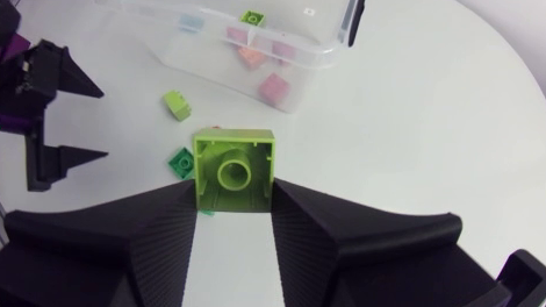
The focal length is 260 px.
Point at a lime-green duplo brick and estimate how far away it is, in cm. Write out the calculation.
Pixel: (232, 151)
Endpoints: (196, 169), (272, 171)
Apparent span = √((272 - 196)² + (171 - 169)²) = 76 px
Physical span ≈ 3.0 cm
Distance = focal length · physical span / apparent span = 260 · 3.0 / 76 = 10.3 cm
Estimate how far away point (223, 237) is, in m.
0.300
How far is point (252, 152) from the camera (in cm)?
10.3
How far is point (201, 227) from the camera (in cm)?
30.8
